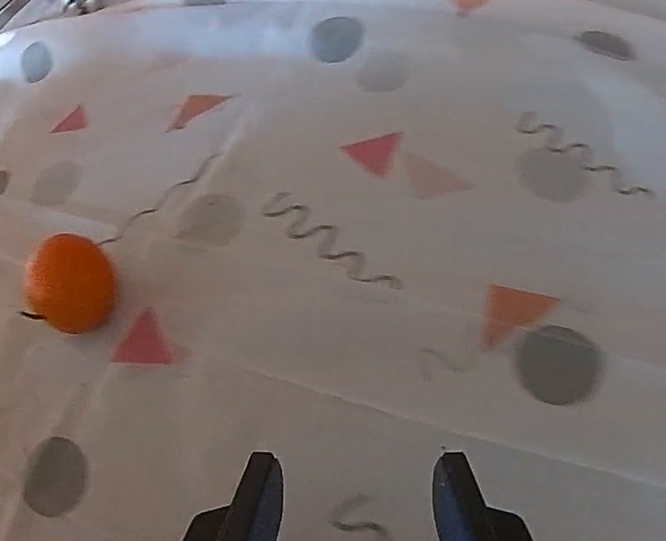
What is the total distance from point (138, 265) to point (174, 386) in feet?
0.20

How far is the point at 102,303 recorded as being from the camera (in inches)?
7.62

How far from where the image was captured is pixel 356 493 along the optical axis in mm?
152

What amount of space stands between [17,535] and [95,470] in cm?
4.4

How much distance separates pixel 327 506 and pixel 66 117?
0.27 metres

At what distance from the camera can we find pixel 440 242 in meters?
0.20

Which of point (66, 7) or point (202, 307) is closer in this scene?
point (202, 307)

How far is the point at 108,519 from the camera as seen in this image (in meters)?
0.16

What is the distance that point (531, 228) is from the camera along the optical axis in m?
0.19

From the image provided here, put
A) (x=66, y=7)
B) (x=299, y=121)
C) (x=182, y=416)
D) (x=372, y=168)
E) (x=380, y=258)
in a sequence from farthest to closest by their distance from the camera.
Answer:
(x=66, y=7)
(x=299, y=121)
(x=372, y=168)
(x=380, y=258)
(x=182, y=416)

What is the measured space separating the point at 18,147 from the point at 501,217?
274 millimetres

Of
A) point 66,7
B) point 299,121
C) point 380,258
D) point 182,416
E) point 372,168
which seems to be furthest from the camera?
point 66,7

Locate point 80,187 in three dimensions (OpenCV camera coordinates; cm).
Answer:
(-12.8, -4.5, 24.6)

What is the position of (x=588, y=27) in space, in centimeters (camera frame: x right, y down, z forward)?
(12.3, -12.3, 22.0)

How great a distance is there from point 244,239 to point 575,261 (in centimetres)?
13.0

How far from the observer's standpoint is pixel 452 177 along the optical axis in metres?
0.21

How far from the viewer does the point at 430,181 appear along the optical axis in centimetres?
21.4

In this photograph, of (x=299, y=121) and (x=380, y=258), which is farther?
(x=299, y=121)

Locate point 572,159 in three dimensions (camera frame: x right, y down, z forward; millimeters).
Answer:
(102, -50, 209)

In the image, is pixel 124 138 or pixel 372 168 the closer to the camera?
pixel 372 168

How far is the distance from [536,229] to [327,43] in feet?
0.50

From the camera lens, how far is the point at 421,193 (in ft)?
0.69

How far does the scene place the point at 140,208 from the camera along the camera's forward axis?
0.760ft
